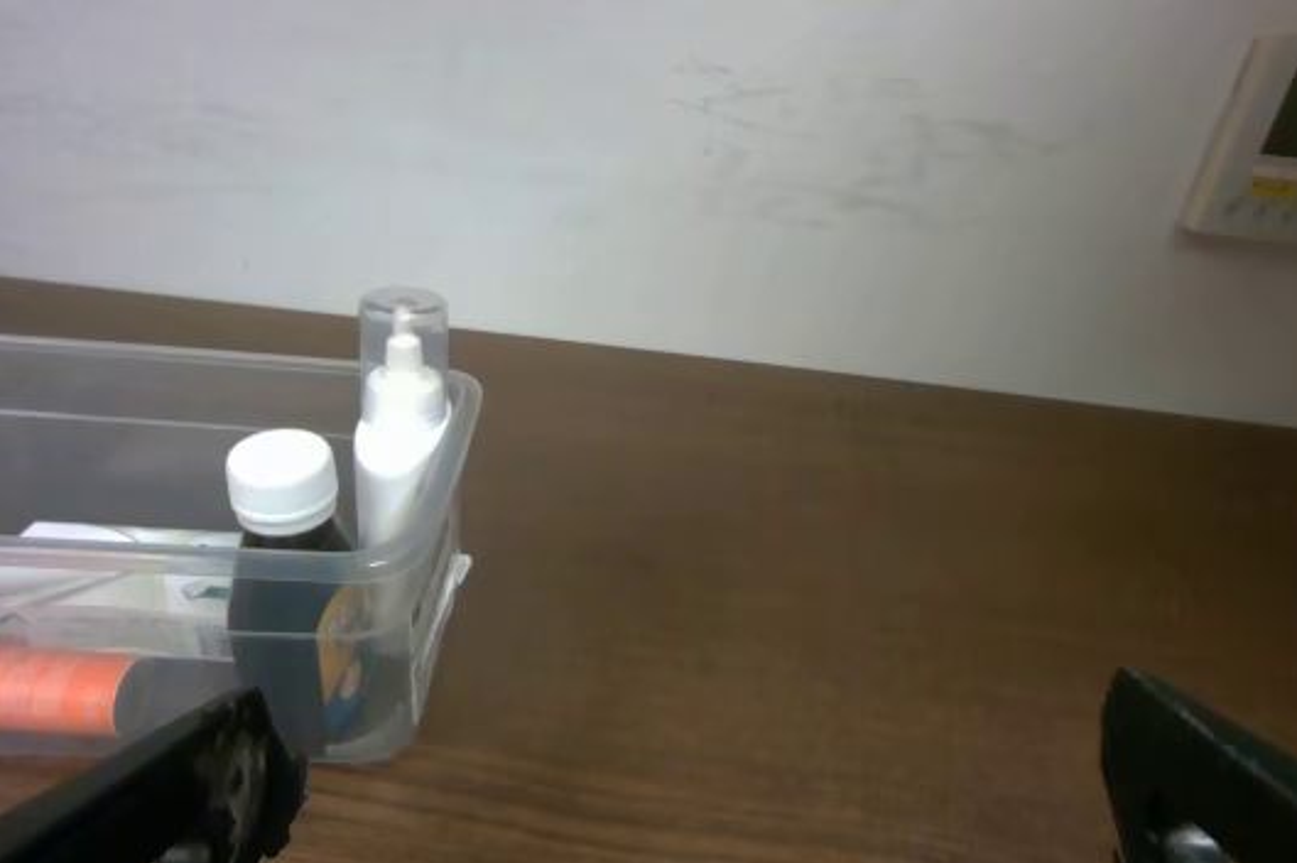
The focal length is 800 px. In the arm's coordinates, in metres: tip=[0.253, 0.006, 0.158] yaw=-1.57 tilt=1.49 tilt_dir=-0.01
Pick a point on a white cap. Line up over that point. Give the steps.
White cap: at (280, 469)
Where the gripper would land: below the picture
Gap right in the picture ≈ -0.107 m
Gap up in the picture ≈ 0.137 m
Picture right, in the arm's axes = (cos(yaw), sin(yaw)) = (cos(-1.57), sin(-1.57)) = (0.001, -1.000)
Picture up, in the arm's axes = (-sin(yaw), cos(yaw)) = (1.000, 0.001)
Move = gap right × picture right + gap up × picture up = -0.107 × (0.001, -1.000) + 0.137 × (1.000, 0.001) = (0.137, 0.107) m
Target = tip + move = (0.253, 0.006) + (0.137, 0.107) = (0.390, 0.113) m
Distance to move = √(0.137² + 0.107²) = 0.174 m
Lined up to begin with (within 0.02 m)? 0.174 ≥ 0.02, so no
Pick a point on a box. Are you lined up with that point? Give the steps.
Box: at (40, 430)
Where the gripper would land: below the picture
Gap right in the picture ≈ -0.265 m
Gap up in the picture ≈ 0.242 m
Picture right, in the arm's axes = (cos(yaw), sin(yaw)) = (cos(-1.57), sin(-1.57)) = (0.001, -1.000)
Picture up, in the arm's axes = (-sin(yaw), cos(yaw)) = (1.000, 0.001)
Move = gap right × picture right + gap up × picture up = -0.265 × (0.001, -1.000) + 0.242 × (1.000, 0.001) = (0.242, 0.265) m
Target = tip + move = (0.253, 0.006) + (0.242, 0.265) = (0.495, 0.271) m
Distance to move = √(0.242² + 0.265²) = 0.359 m
Lined up (within 0.02 m)? 0.359 ≥ 0.02, so no
